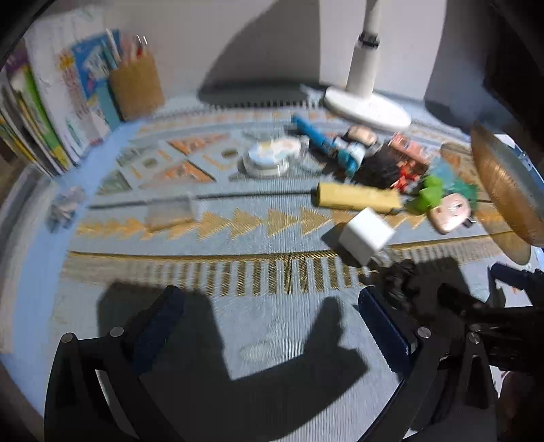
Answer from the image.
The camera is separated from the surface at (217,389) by 0.095 m.
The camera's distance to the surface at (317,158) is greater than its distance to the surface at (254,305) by 0.084 m.
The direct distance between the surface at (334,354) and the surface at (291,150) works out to 0.177 m.
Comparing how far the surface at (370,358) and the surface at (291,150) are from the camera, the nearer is the surface at (370,358).
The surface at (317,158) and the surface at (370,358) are 0.191 m apart.
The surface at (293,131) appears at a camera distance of 0.242 m.
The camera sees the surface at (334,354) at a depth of 0.107 m.
